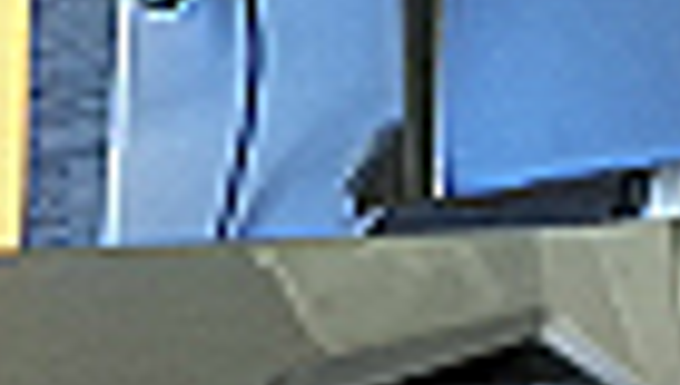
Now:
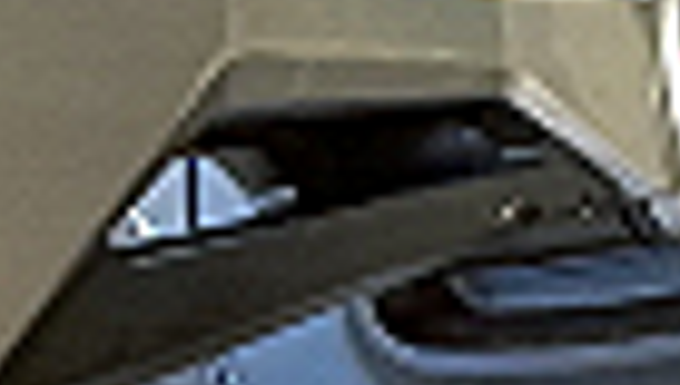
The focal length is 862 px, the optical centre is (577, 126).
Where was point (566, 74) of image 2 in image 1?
[598, 310]
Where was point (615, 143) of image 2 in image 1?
[645, 379]
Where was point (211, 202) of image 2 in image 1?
hidden
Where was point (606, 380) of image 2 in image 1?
out of view
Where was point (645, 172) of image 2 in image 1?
out of view
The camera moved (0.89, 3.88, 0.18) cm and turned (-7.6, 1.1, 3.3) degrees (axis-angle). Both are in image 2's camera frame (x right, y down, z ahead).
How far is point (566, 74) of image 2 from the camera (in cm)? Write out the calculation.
Match in image 1: (598, 310)
Lens distortion: small
Without the rotation = (598, 310) rotated by (7.6, -1.1, -3.3) degrees = (588, 192)
Disparity in y = 192 - 74 = 118 px
Pixels from centre = 192 - 126 = 66 px
Depth = (focal length * move down - pixels from centre * move ahead) / disparity = (862 * 3.88 - 66 * 0.18) / 118 = (3344.56 - 11.88) / 118 = 3332.68 / 118 = 28.2 cm
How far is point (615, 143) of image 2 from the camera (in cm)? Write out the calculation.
Match in image 1: (645, 379)
Lens distortion: small
Without the rotation = (645, 379) rotated by (7.6, -1.1, -3.3) degrees = (637, 255)
Disparity in y = 255 - 143 = 112 px
Pixels from centre = 255 - 126 = 129 px
Depth = (focal length * move down - pixels from centre * move ahead) / disparity = (862 * 3.88 - 129 * 0.18) / 112 = (3344.56 - 23.22) / 112 = 3321.34 / 112 = 29.7 cm
